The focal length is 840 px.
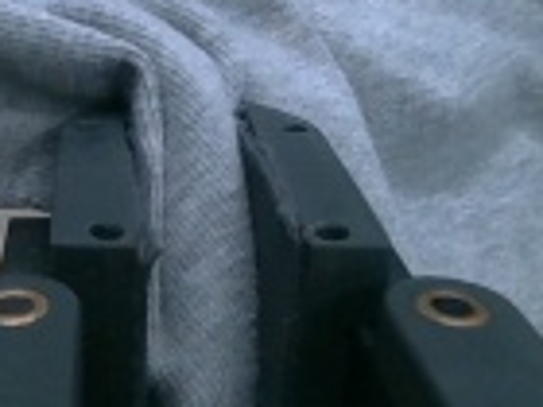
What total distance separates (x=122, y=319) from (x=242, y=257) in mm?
20

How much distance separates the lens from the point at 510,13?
17.8 cm

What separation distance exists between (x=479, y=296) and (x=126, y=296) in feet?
0.101

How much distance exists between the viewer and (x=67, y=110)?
10.7 cm

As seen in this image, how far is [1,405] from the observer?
5.9 cm

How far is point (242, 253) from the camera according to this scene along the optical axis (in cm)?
9.5

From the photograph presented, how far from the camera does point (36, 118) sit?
0.347ft

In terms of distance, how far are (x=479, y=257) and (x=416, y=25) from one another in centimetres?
4.3

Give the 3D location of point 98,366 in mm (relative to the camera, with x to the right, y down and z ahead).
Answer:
(-17, 15, 80)

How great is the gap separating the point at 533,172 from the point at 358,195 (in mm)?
89

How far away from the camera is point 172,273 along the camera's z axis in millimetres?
94

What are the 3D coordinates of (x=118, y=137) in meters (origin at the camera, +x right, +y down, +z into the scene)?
(-0.018, -0.008, 0.098)

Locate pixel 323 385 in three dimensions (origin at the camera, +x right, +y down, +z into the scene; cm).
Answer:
(0.4, 1.7, 8.5)

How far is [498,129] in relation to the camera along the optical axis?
167 millimetres

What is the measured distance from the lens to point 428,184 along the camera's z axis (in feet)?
0.491

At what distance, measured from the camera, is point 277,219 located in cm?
8.7

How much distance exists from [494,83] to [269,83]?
6.2 centimetres
